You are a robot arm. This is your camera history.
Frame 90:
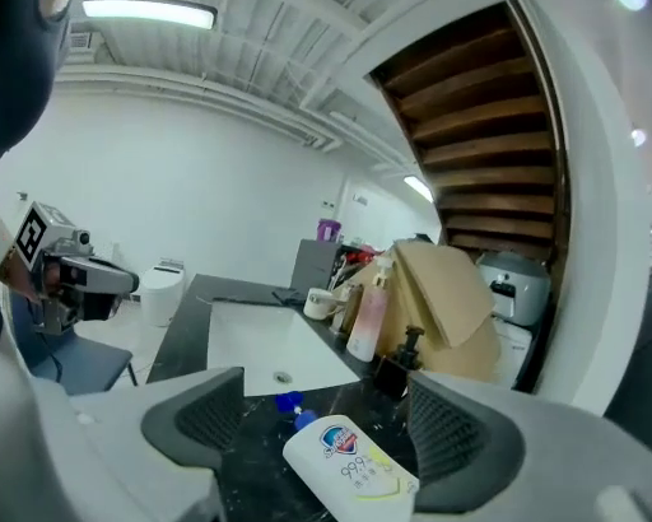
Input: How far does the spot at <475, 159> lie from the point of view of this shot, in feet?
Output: 4.3 ft.
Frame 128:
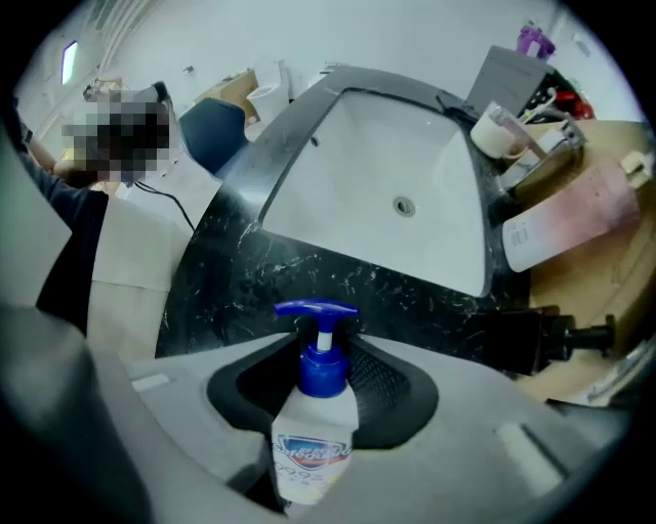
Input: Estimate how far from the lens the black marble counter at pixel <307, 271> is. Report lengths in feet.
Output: 0.5 ft.
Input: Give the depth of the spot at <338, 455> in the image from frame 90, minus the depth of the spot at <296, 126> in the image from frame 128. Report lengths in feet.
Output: -0.3 ft.
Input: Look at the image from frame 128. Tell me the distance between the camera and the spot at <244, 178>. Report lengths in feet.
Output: 0.6 ft.
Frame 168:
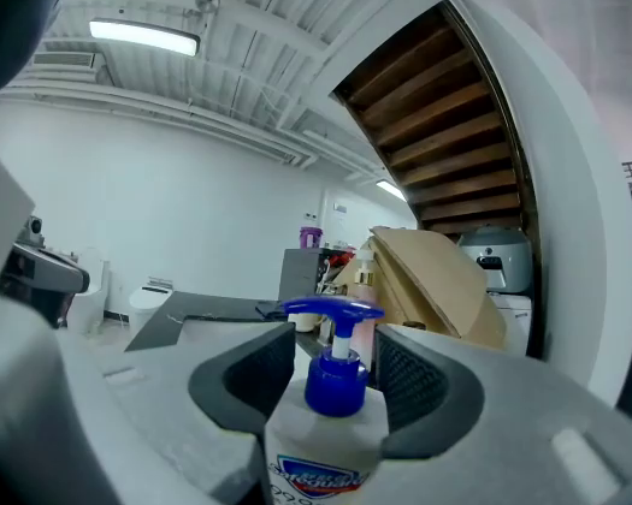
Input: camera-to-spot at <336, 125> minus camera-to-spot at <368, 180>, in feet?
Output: -2.9 ft.
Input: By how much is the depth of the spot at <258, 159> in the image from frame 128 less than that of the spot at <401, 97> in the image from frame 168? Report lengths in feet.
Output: 3.0 ft.
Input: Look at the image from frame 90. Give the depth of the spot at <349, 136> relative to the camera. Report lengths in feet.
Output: 7.4 ft.
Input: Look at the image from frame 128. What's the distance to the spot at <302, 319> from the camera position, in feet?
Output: 0.4 ft.
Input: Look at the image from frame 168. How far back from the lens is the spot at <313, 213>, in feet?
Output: 9.0 ft.
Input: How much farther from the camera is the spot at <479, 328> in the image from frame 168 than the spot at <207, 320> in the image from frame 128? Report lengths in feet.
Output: 0.7 ft.
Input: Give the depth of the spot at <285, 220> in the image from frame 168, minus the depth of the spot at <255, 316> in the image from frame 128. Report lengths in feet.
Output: 7.9 ft.
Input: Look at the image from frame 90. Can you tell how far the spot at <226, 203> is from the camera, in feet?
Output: 7.0 ft.
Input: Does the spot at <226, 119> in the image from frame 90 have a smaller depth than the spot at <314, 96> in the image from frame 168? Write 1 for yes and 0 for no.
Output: 0
